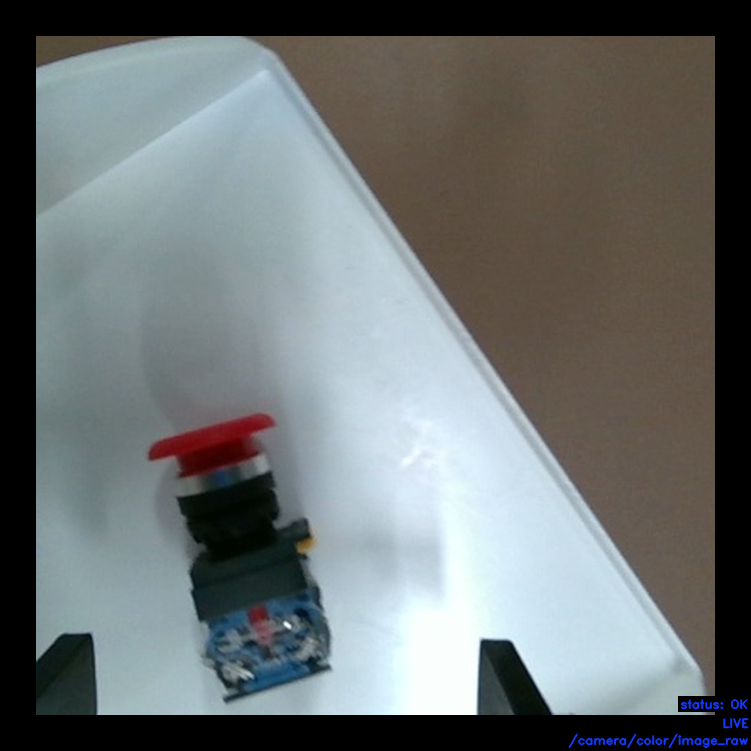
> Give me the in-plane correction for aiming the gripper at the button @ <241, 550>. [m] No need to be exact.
Left 0.02 m / up 0.01 m
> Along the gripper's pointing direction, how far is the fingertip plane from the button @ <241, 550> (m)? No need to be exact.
~0.04 m
